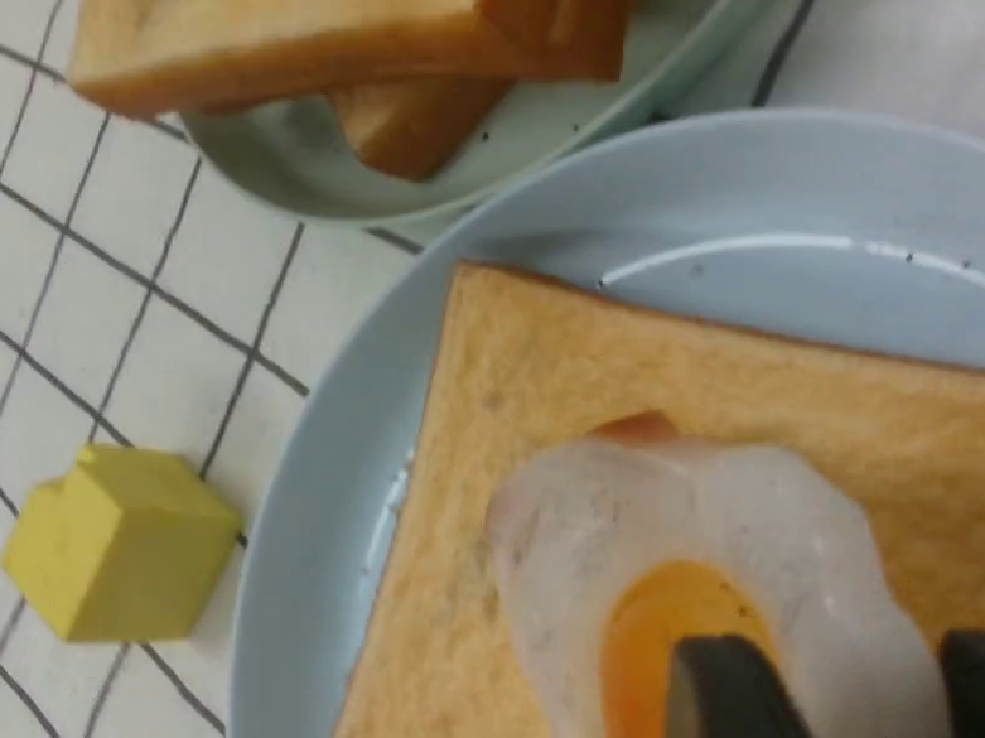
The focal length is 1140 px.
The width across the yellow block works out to five centimetres.
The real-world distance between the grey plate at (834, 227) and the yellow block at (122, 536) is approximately sixteen centimetres.
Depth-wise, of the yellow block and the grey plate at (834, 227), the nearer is the grey plate.
